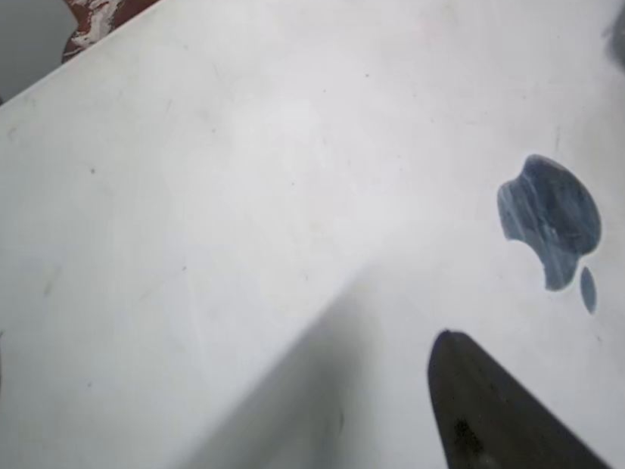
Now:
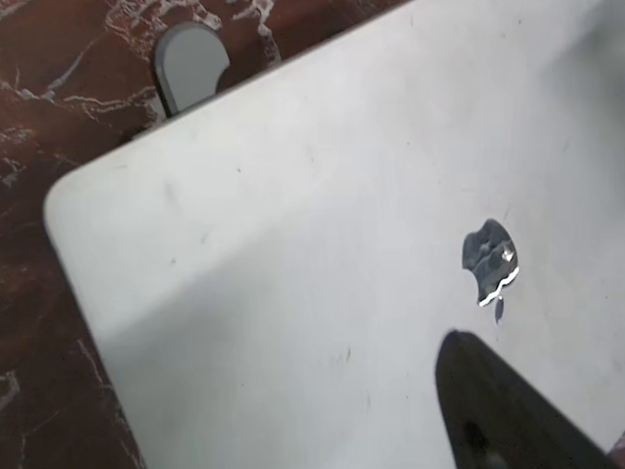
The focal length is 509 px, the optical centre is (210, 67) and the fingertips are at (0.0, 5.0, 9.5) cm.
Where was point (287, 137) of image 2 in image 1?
[165, 106]
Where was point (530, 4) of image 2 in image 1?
out of view
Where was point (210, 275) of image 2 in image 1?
[66, 342]
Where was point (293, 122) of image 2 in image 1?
[171, 84]
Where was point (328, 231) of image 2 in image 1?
[258, 231]
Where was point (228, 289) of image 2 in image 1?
[101, 359]
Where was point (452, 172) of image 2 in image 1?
[450, 101]
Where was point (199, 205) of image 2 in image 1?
[32, 236]
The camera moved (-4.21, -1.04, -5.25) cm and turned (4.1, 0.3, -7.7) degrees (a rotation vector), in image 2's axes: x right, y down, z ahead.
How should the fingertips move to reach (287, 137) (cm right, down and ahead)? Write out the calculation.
In image 1: (165, 106)
Lens distortion: small
Without the rotation = (165, 106) rotated by (-4.1, -0.3, 7.7) degrees = (155, 136)
Parallax in x = 155 − 287 = -132 px
Pixels from centre = 155 − 210 = -55 px
Depth = (focal length × move right − pixels from centre × move ahead) ÷ parallax = (509 × (-4.21) − (-55) × (-5.25)) ÷ (-132) = (-2142.89 − 288.75) ÷ (-132) = -2431.64 ÷ (-132) = 18.4 cm
Right of the camera = (x − centre x) × depth ÷ focal length = (287 − 210) × 18.4 ÷ 509 = 2.8 cm
Down from the camera = (y − centre y) × depth ÷ focal length = (137 − 67) × 18.4 ÷ 509 = 2.5 cm
Offset = (right, down, depth) − fingertips = (2.8, 2.5, 18.4) − (0.0, 5.0, 9.5) = (2.8, -2.5, 8.9) cm
Between the fingers? no
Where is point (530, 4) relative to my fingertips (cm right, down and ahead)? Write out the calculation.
In image 1: out of view, so can't triangulate
Depth by eye ≈ 24.0 cm
Right of the camera ≈ 15.1 cm
Down from the camera ≈ -2.8 cm
Offset = (right, down, depth) − fingertips = (15.1, -2.8, 24.0) − (0.0, 5.0, 9.5) = (15.1, -7.8, 14.5) cm
Between the fingers? no
